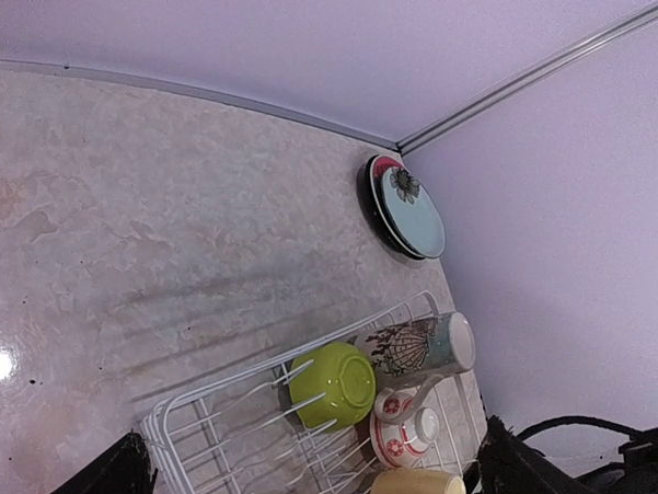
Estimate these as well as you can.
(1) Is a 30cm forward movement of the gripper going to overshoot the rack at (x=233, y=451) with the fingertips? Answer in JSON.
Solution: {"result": true}
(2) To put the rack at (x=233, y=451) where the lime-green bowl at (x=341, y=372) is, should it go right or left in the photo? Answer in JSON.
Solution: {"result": "right"}
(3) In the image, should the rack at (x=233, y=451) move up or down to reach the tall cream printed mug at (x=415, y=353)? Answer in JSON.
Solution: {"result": "up"}
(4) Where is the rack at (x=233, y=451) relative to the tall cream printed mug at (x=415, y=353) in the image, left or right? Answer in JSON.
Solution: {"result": "left"}
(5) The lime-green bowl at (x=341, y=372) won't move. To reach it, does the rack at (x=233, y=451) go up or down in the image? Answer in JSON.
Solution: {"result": "up"}
